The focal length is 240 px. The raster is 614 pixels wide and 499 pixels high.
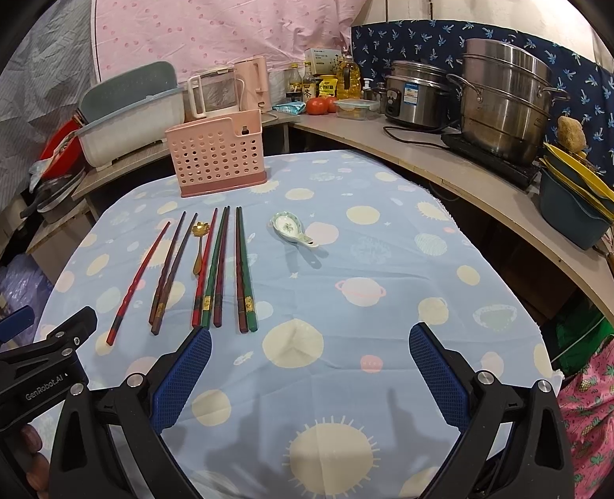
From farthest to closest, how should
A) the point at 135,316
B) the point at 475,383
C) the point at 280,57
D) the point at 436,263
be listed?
the point at 280,57 > the point at 436,263 > the point at 135,316 > the point at 475,383

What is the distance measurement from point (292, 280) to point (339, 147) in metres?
0.540

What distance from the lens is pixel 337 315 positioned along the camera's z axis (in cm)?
22.9

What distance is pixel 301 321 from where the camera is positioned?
22.5 cm

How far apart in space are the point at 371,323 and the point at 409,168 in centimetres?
38.5

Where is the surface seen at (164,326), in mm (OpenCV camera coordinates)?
(-153, 80, 219)

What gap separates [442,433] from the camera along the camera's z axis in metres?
0.130

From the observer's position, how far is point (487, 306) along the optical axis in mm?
220

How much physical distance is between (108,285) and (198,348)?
0.293m

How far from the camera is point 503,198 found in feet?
1.204

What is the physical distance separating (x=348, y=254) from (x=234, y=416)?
0.719 ft

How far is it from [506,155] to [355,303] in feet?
1.912

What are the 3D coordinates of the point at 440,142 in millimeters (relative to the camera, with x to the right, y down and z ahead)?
(409, -334, 623)

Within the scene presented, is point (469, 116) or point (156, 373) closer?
point (156, 373)

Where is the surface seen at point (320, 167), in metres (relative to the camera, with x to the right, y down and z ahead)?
(0.030, -0.183, 0.522)

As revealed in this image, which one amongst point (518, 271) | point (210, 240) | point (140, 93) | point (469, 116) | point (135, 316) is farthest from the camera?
point (140, 93)

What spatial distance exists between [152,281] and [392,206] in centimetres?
37.9

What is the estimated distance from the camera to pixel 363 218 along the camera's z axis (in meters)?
0.356

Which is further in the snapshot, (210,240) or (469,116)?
(469,116)

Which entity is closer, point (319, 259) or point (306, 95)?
point (319, 259)

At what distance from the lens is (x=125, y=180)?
0.588 meters

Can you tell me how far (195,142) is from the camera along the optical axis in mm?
386

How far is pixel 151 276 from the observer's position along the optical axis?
0.908ft
